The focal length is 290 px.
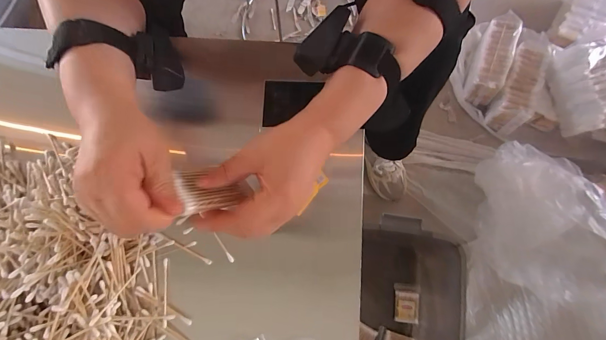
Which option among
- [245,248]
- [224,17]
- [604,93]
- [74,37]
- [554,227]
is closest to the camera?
[74,37]

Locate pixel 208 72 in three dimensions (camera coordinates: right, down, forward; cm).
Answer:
(-12.5, -13.0, 38.7)

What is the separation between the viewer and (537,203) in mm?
553

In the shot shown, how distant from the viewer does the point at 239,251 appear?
1.102 feet

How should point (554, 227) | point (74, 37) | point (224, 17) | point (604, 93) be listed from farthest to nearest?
point (224, 17)
point (604, 93)
point (554, 227)
point (74, 37)

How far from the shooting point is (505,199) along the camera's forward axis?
0.626 m

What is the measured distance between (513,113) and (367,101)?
2.154 ft

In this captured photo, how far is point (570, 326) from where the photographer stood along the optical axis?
2.375 ft

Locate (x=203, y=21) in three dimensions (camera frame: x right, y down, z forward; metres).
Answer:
(-0.309, -0.463, 0.905)

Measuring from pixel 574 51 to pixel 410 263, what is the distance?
64.7 centimetres

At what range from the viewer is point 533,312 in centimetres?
73.2

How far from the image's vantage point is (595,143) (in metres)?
0.900

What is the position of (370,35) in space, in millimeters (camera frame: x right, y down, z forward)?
(63, -125, 269)

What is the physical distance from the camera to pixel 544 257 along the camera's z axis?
2.291 feet

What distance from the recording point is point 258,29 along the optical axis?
87.5 cm

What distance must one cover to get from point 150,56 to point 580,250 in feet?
2.956

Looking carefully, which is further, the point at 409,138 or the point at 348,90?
the point at 409,138

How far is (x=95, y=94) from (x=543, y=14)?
121.6cm

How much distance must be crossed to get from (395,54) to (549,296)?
798 mm

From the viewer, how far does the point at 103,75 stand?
0.838ft

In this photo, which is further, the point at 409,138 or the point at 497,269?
the point at 497,269

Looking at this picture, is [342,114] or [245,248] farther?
[245,248]

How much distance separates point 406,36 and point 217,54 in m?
0.243
